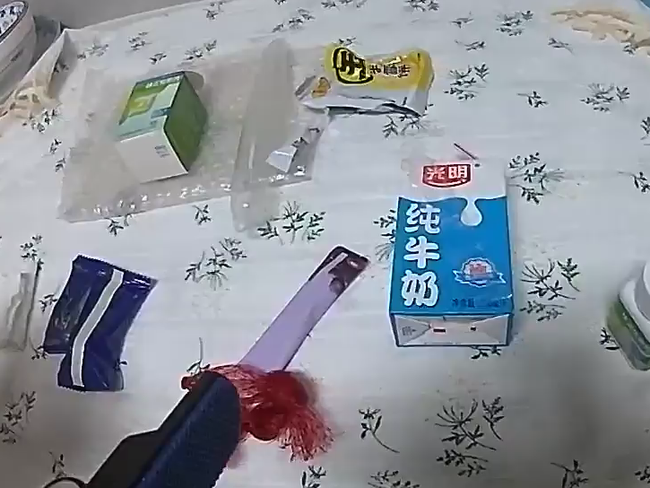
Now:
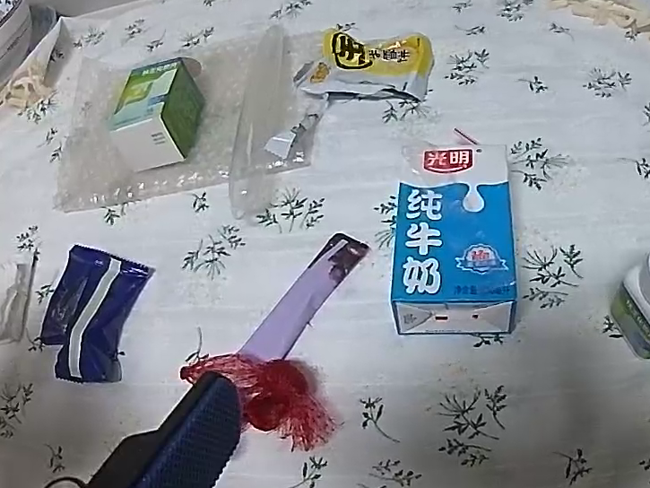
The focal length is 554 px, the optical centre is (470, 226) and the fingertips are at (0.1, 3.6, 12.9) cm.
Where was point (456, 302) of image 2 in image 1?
[454, 315]
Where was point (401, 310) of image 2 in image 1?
[399, 323]
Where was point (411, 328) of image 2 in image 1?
[410, 341]
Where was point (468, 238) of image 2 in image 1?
[467, 251]
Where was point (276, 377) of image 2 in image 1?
[276, 387]
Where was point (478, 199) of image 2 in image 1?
[476, 213]
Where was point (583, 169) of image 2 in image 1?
[581, 183]
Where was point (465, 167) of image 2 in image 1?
[464, 181]
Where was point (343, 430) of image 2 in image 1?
[342, 440]
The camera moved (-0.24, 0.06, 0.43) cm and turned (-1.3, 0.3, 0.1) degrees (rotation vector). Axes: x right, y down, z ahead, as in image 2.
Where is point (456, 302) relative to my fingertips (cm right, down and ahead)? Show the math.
Same point in image 1: (454, 315)
Lens distortion: small
Corrected for the turn = (454, 315) rotated by (1.3, -0.3, -0.1) degrees = (451, 302)
Parallax in x = 451 - 456 = -5 px, too small to triangulate
Depth by eye ≈ 27.5 cm
Right of the camera = (x - centre x) · depth / focal length = (456 - 470) · 27.5 / 554 = -0.7 cm
Down from the camera = (y - centre y) · depth / focal length = (302 - 226) · 27.5 / 554 = 3.8 cm
From the fingertips = (right, down, depth) - fingertips = (-0.7, 3.8, 27.5) - (0.1, 3.6, 12.9) = (-0.8, 0.2, 14.6) cm
Between the fingers? no
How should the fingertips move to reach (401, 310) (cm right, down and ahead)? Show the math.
Same point in image 1: (399, 323)
Lens distortion: small
Corrected for the turn = (399, 323) rotated by (1.3, -0.3, -0.1) degrees = (396, 310)
Parallax in x = 396 - 401 = -5 px, too small to triangulate
Depth by eye ≈ 28.3 cm
Right of the camera = (x - centre x) · depth / focal length = (401 - 470) · 28.3 / 554 = -3.5 cm
Down from the camera = (y - centre y) · depth / focal length = (310 - 226) · 28.3 / 554 = 4.3 cm
From the fingertips = (right, down, depth) - fingertips = (-3.5, 4.3, 28.3) - (0.1, 3.6, 12.9) = (-3.6, 0.7, 15.4) cm
Between the fingers? no
